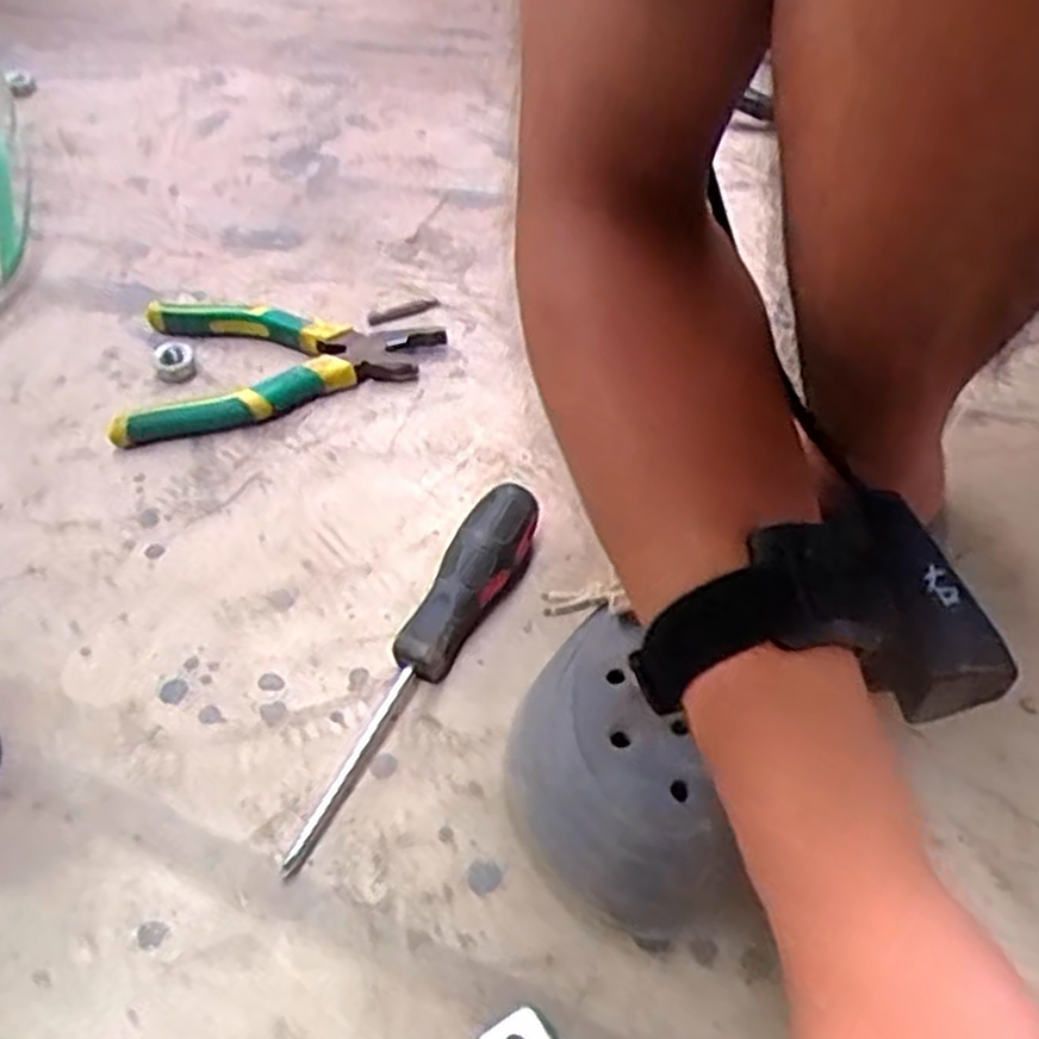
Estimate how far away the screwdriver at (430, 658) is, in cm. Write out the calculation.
Edge pixels: (525, 488), (291, 879)
Physical span across the line of sight ~ 20.4 cm
Span in pixels = sqrt((525 - 291)**2 + (879 - 488)**2) = 456 px
Focal length ~ 930 px
Distance = focal length * physical span / span in pixels = 930 * 20.4 / 456 = 41.6 cm
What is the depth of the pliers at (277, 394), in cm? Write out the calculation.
Edge pixels: (112, 422), (419, 366)
Physical span across the line of sight ~ 19.7 cm
Span in pixels = sqrt((419 - 112)**2 + (422 - 366)**2) = 312 px
Distance = focal length * physical span / span in pixels = 930 * 19.7 / 312 = 58.7 cm
